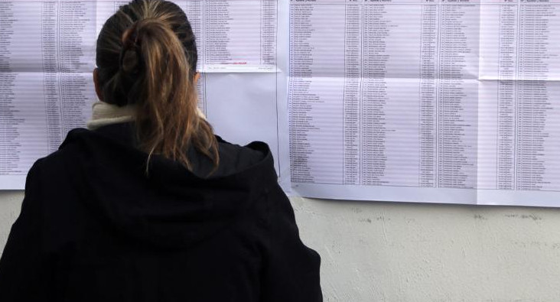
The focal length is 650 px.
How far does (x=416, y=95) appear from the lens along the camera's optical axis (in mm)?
1702

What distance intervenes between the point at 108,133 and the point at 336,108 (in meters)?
0.76

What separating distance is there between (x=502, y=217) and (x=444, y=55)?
0.45 m

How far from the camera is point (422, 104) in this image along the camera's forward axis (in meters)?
1.70

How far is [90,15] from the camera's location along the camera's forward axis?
1.79 meters

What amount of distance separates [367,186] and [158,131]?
2.53 ft

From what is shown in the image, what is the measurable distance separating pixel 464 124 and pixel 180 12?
2.80 ft

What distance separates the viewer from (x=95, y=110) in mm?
1183

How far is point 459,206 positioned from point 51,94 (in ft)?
3.78

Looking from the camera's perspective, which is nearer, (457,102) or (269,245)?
(269,245)

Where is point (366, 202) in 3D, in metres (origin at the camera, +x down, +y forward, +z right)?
(0.14, 1.75, 0.23)

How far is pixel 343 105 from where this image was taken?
1733mm

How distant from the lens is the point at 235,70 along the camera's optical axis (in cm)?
175

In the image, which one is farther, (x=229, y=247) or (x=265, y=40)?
(x=265, y=40)

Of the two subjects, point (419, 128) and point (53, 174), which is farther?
point (419, 128)

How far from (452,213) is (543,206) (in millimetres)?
232

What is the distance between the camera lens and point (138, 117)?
1.13m

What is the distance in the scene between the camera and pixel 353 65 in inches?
67.9

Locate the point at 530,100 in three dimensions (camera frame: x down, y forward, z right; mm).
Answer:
(-130, 1668, 647)

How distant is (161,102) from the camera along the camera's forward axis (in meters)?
1.10

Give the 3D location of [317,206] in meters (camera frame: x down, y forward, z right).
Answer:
(0.15, 1.77, 0.10)
